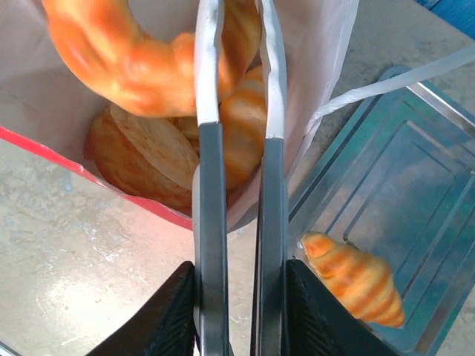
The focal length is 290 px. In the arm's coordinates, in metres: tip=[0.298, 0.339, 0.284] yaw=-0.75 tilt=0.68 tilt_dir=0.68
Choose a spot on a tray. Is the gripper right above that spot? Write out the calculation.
Tray: pixel (390, 189)
Going straight down, the gripper lands at: (242, 275)
Offset right in the picture ≈ 0.234 m
Offset up in the picture ≈ 0.069 m
Picture right, in the arm's axes = (cos(yaw), sin(yaw)) = (cos(-0.75), sin(-0.75)) = (0.732, -0.682)
Picture up, in the arm's axes = (-sin(yaw), cos(yaw)) = (0.682, 0.732)
Move = offset right × picture right + offset up × picture up = 0.234 × (0.732, -0.682) + 0.069 × (0.682, 0.732) = (0.218, -0.109) m
Target = tip + move = (0.298, 0.339) + (0.218, -0.109) = (0.516, 0.230) m
Length of the move = √(0.218² + (-0.109)²) = 0.244 m
Lined up (within 0.02 m)? 0.244 ≥ 0.02, so no
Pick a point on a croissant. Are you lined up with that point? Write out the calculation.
Croissant: pixel (358, 277)
Going straight down, the gripper lands at: (242, 275)
Offset right in the picture ≈ 0.156 m
Offset up in the picture ≈ -0.038 m
Picture right, in the arm's axes = (cos(yaw), sin(yaw)) = (cos(-0.75), sin(-0.75)) = (0.732, -0.682)
Picture up, in the arm's axes = (-sin(yaw), cos(yaw)) = (0.682, 0.732)
Move = offset right × picture right + offset up × picture up = 0.156 × (0.732, -0.682) + (-0.038) × (0.682, 0.732) = (0.088, -0.134) m
Target = tip + move = (0.298, 0.339) + (0.088, -0.134) = (0.386, 0.205) m
Length of the move = √(0.088² + (-0.134)²) = 0.160 m
Lined up (within 0.02 m)? 0.160 ≥ 0.02, so no
